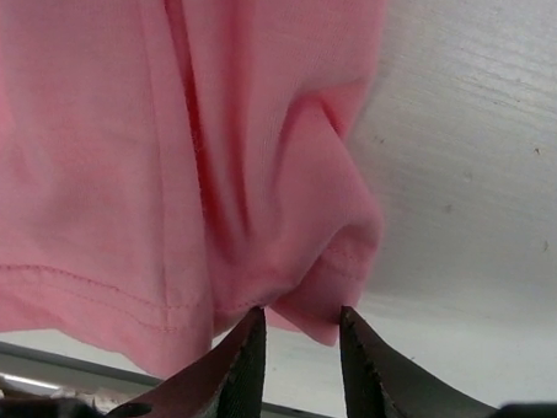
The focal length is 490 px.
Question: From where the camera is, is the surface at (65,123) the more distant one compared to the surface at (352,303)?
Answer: Nope.

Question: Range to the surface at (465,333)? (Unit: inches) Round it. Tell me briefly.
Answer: Around 6 in.

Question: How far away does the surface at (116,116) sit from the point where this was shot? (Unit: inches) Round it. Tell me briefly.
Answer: Around 5 in.

